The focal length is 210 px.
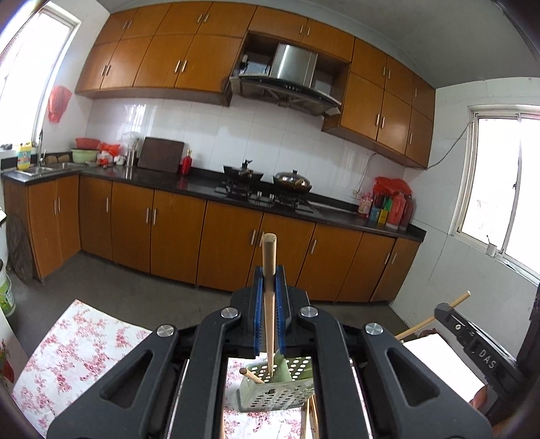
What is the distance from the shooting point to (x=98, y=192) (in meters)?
1.169

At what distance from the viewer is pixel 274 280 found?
11.2cm

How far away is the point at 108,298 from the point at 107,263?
1.465ft

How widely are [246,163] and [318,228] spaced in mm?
701

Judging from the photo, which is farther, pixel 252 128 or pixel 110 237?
pixel 252 128

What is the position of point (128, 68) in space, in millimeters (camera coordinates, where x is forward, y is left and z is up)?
(1095, 1192, 1274)

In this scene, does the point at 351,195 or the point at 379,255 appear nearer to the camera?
the point at 379,255

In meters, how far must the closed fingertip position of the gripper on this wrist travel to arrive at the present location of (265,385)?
0.205

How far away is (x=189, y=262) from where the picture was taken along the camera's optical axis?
4.640 feet

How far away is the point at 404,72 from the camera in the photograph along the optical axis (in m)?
1.350

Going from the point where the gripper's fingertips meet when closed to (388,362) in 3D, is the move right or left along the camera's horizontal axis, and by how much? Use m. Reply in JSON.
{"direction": "right", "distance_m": 0.039}

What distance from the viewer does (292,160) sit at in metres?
1.865

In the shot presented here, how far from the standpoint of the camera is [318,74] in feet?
5.422

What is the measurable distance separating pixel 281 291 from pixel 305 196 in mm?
1920

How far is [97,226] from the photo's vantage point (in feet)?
4.070

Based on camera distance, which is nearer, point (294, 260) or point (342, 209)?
point (294, 260)

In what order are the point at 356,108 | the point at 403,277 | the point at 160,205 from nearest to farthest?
the point at 160,205 → the point at 356,108 → the point at 403,277

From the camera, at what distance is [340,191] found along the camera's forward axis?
2002 millimetres

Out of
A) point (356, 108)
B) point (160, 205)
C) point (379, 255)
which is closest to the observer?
point (160, 205)

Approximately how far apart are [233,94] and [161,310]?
1.850m

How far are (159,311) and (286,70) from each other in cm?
200.6

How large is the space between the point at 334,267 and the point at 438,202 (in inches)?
48.02

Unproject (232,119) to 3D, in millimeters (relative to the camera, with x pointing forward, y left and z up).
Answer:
(1700, 336, 898)

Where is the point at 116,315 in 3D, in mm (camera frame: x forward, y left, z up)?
(945, 967, -608)

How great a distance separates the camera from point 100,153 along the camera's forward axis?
1427mm

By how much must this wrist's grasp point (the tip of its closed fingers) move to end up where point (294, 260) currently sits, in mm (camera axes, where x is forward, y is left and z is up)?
(1372, -186, -263)

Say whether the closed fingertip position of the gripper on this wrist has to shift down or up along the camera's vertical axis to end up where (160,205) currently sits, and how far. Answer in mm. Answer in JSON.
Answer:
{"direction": "up", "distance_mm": 129}
